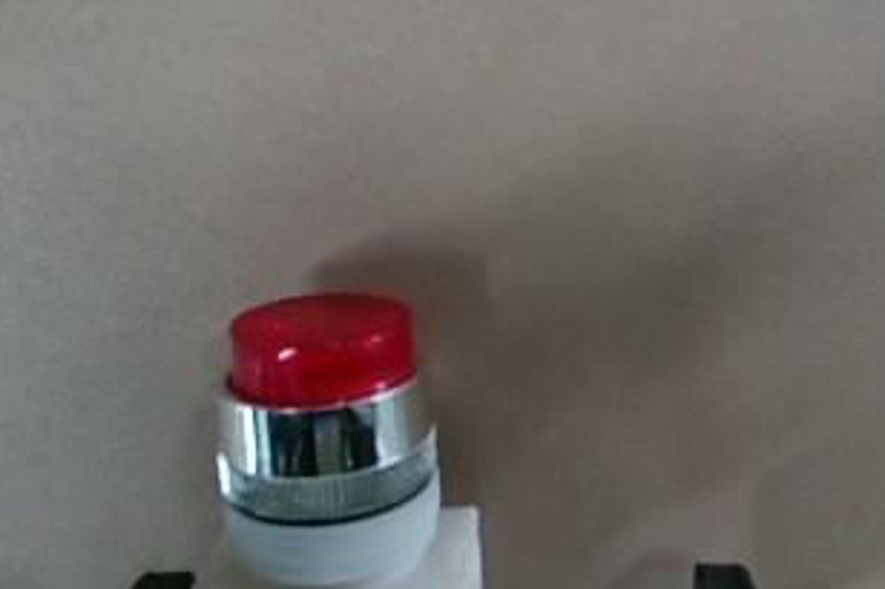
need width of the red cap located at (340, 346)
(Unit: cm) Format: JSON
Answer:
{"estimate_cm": 2.2}
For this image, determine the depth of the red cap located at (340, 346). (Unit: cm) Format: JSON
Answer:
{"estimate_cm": 13.6}
